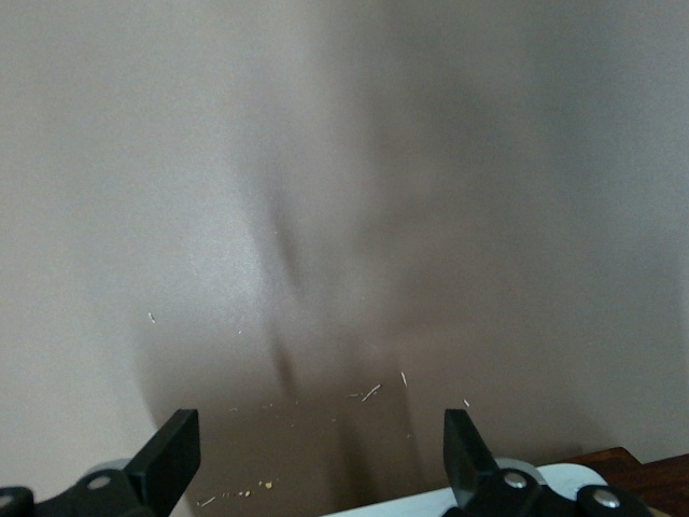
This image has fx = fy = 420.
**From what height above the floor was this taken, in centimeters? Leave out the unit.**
25.6

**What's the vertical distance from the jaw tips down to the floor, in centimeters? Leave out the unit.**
10.8

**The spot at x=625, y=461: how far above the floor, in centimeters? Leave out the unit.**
1.6

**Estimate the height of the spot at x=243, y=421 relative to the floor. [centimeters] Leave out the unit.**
0.0

